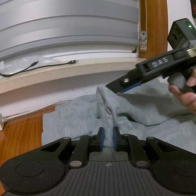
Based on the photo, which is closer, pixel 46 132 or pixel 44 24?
pixel 46 132

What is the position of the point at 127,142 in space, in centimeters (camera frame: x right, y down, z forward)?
(2.6, 3.9, 9.4)

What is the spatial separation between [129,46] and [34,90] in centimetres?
40.9

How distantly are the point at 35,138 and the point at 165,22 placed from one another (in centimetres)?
58.4

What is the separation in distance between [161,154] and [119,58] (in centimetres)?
40.6

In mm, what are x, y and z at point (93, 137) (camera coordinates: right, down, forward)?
(-5, 38, 104)

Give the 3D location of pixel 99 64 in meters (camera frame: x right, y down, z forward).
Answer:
(0.004, -0.089, 0.291)

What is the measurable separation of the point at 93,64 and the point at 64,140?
22.9cm

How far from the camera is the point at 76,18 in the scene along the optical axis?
1.029 feet

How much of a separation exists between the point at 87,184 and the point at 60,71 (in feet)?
0.84

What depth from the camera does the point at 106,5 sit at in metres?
0.32

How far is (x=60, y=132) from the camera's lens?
20.1cm

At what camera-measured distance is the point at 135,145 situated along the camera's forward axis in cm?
8.1

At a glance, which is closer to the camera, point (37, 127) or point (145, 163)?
point (145, 163)

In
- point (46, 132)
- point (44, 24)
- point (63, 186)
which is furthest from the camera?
point (44, 24)

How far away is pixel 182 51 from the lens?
108 millimetres

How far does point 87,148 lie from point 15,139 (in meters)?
0.22

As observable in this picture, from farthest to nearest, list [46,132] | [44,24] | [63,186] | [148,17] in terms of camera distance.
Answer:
[148,17], [44,24], [46,132], [63,186]

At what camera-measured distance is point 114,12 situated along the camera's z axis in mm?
346

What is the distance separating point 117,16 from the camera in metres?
0.36

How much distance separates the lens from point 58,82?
0.31m

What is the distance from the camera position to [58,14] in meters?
0.28

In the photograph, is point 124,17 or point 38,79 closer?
point 38,79
